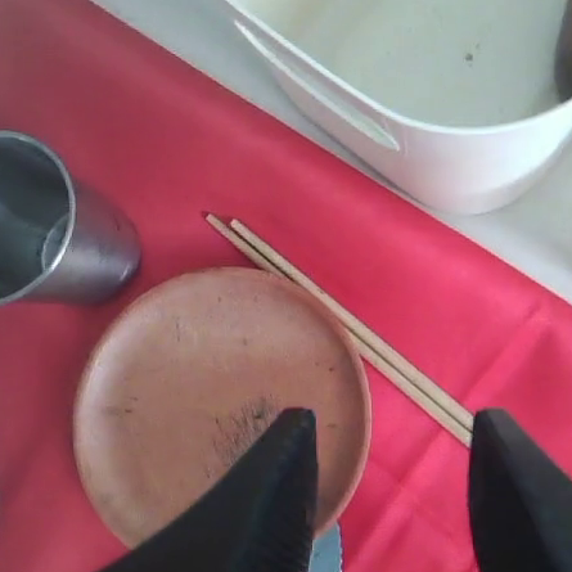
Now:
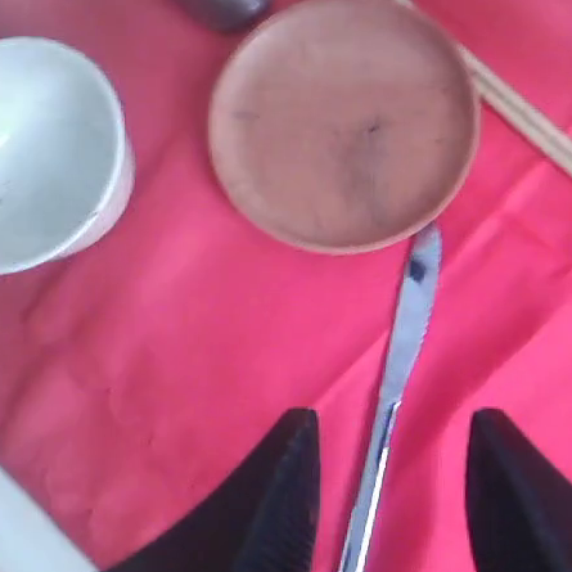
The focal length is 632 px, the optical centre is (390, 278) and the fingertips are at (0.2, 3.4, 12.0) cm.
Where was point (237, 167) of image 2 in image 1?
[109, 476]
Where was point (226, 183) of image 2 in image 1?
[98, 499]
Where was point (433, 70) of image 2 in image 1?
[318, 346]
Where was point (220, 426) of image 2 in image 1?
out of view
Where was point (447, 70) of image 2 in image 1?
[333, 347]
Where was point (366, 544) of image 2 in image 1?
out of view
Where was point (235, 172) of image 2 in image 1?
[108, 483]
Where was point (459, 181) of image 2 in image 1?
[357, 476]
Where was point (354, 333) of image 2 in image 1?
out of view
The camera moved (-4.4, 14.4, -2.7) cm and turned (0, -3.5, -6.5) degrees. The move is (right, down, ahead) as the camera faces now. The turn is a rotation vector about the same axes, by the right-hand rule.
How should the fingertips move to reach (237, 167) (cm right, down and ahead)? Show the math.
In image 1: (109, 476)
Lens distortion: small
Without the rotation = (109, 476) rotated by (0, 3.5, 6.5) degrees = (134, 441)
Disparity in y = 441 - 167 = 274 px
Pixels from centre = 441 - 278 = 163 px
Depth = (focal length × move down - pixels from centre × move ahead) / disparity = (632 × 14.4 - 163 × (-2.7)) / 274 = (9100.8 - (-440.1)) / 274 = 9540.9 / 274 = 34.8 cm
Right of the camera = (x - centre x) × depth / focal length = (237 - 390) × 34.8 / 632 = -8.4 cm
Down from the camera = (y - centre y) × depth / focal length = (167 - 278) × 34.8 / 632 = -6.1 cm
Offset = (right, down, depth) - fingertips = (-8.4, -6.1, 34.8) - (0.2, 3.4, 12.0) = (-8.6, -9.5, 22.8) cm
Would closing now pinch that exact spot? no
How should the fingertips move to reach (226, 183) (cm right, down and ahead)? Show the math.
In image 1: (98, 499)
Lens distortion: small
Without the rotation = (98, 499) rotated by (0, 3.5, 6.5) degrees = (121, 462)
Disparity in y = 462 - 183 = 279 px
Pixels from centre = 462 - 278 = 184 px
Depth = (focal length × move down - pixels from centre × move ahead) / disparity = (632 × 14.4 - 184 × (-2.7)) / 279 = (9100.8 - (-496.8)) / 279 = 9597.6 / 279 = 34.4 cm
Right of the camera = (x - centre x) × depth / focal length = (226 - 390) × 34.4 / 632 = -8.9 cm
Down from the camera = (y - centre y) × depth / focal length = (183 - 278) × 34.4 / 632 = -5.2 cm
Offset = (right, down, depth) - fingertips = (-8.9, -5.2, 34.4) - (0.2, 3.4, 12.0) = (-9.1, -8.6, 22.4) cm
Would closing now pinch that exact spot? no
